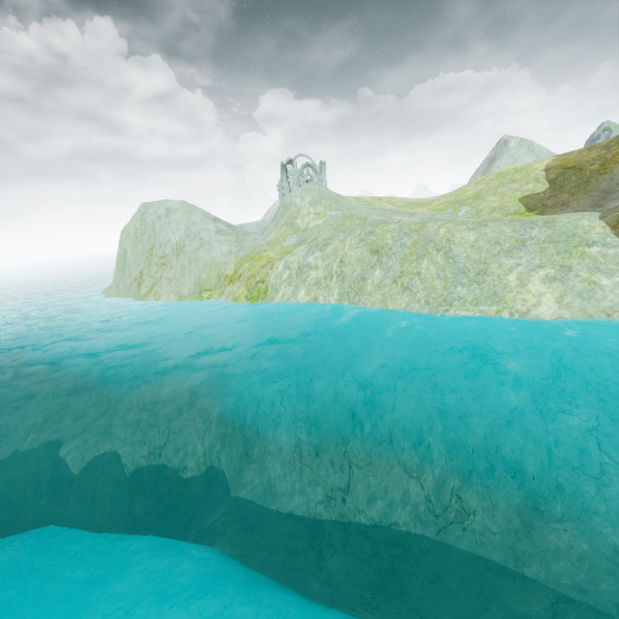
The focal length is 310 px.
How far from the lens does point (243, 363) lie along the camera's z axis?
17.5 metres

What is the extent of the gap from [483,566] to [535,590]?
4.10 ft

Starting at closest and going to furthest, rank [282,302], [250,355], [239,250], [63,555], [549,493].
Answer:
[63,555], [549,493], [250,355], [282,302], [239,250]

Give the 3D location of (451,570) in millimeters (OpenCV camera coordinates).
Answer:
(4260, 7836, 9305)

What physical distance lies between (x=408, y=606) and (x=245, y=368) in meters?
11.6

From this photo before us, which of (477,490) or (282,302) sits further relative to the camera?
(282,302)

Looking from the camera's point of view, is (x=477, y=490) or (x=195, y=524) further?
(x=195, y=524)

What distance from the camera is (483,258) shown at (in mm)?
14844

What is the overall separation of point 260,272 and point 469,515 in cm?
1725

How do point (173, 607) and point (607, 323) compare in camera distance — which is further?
point (607, 323)

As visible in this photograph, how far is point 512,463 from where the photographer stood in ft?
32.1

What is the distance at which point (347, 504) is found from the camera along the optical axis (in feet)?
39.2

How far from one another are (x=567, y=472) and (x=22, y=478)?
2512cm

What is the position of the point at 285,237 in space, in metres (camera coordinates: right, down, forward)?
(-1.88, -5.72, 24.56)

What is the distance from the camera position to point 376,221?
71.9 ft

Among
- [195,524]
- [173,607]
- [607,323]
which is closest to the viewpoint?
[173,607]

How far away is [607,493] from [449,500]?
4218mm

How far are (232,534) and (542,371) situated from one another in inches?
495

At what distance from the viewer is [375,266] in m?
17.3

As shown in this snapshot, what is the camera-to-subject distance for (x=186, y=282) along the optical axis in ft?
82.7

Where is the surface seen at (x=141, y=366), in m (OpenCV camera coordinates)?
(-11.38, 3.84, 20.98)

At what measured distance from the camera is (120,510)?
15758mm

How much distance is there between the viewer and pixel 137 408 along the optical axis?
18.9m
